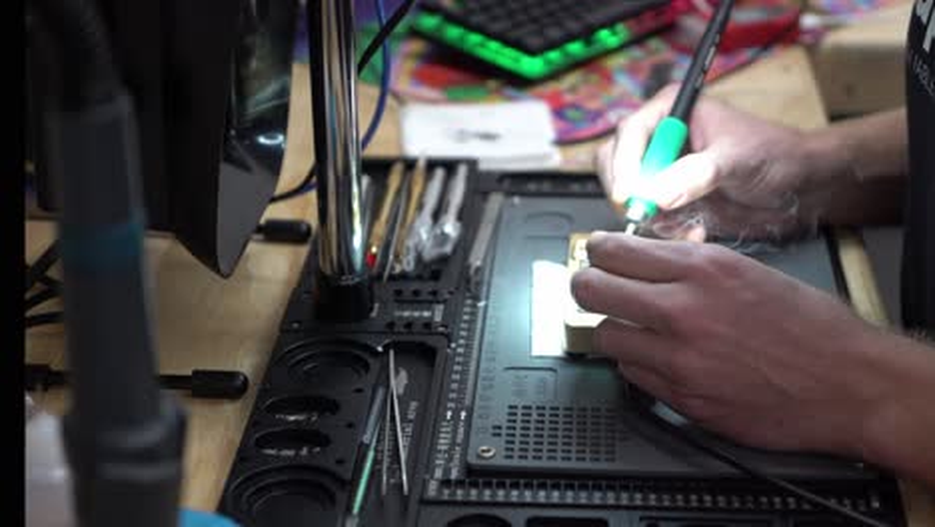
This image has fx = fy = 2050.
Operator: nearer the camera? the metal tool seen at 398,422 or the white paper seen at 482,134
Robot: the metal tool
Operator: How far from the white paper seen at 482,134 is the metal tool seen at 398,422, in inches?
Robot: 16.7 inches
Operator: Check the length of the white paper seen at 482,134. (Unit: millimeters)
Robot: 121 millimeters
